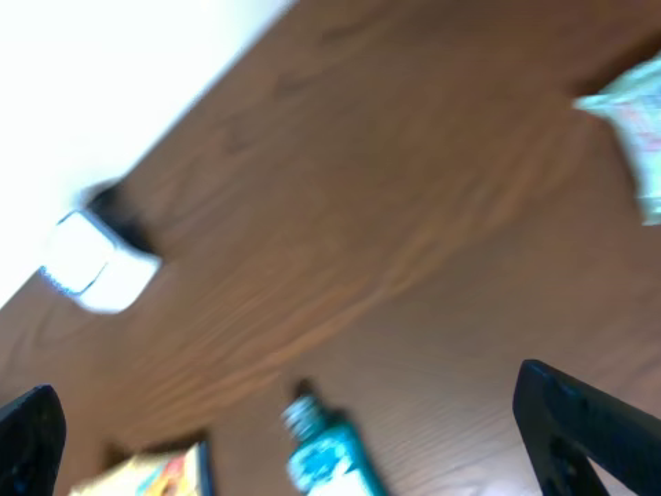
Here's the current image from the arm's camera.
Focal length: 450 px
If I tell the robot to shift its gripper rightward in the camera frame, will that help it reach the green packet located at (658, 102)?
yes
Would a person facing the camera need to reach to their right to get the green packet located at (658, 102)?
no
